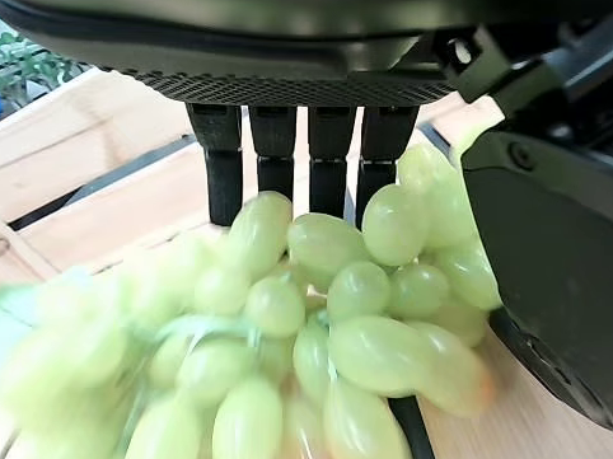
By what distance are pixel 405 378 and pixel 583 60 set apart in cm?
7.7

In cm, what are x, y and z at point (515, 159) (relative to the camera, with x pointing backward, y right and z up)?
(-6.6, 3.5, 1.2)

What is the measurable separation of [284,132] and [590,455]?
5.05 inches

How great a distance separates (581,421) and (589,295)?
51 mm

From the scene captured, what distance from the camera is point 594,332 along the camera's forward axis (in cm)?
8.6

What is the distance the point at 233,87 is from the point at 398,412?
103 millimetres

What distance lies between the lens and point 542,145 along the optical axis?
6.2 cm

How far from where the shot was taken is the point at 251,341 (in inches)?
4.65

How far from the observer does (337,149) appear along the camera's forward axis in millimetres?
128

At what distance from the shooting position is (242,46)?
59mm

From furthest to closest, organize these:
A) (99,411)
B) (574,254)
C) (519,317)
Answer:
1. (99,411)
2. (519,317)
3. (574,254)

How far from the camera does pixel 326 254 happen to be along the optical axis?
0.393 ft

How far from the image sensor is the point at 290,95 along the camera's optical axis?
8.6cm

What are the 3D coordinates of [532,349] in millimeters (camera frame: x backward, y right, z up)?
(-104, 59, -31)

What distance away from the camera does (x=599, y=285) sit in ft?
0.255

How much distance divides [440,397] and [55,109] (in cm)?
30.0

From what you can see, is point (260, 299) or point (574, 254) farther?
point (260, 299)

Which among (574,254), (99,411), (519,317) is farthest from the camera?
(99,411)

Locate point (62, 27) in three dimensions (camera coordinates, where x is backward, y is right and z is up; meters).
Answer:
(-0.056, -0.036, 0.030)

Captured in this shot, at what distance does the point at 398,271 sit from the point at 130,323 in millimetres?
105

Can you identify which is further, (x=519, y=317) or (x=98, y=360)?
(x=98, y=360)

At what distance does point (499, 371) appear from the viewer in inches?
5.08
